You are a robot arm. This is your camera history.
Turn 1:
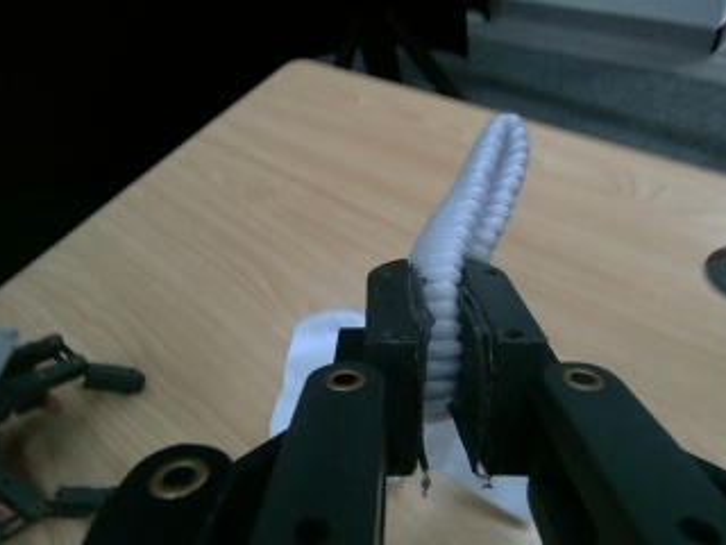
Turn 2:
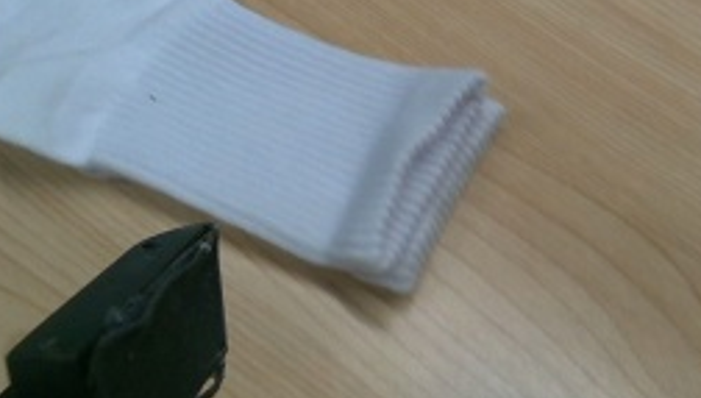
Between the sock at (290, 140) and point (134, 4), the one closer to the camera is the sock at (290, 140).
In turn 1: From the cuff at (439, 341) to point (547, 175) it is 14.5 inches.
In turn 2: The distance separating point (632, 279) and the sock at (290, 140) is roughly 4.3 inches.
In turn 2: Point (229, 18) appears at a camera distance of 8.3 inches.
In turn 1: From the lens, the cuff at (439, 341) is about 3.7 inches away.
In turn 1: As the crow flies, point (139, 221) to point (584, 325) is 17.6 inches.
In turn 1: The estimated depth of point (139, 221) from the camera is 21.0 inches.
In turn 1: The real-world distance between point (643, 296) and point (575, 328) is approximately 2.1 inches.
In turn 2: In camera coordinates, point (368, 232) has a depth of 6.4 inches.
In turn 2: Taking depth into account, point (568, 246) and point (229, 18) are 5.3 inches apart.
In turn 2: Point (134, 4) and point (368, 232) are 4.9 inches apart.
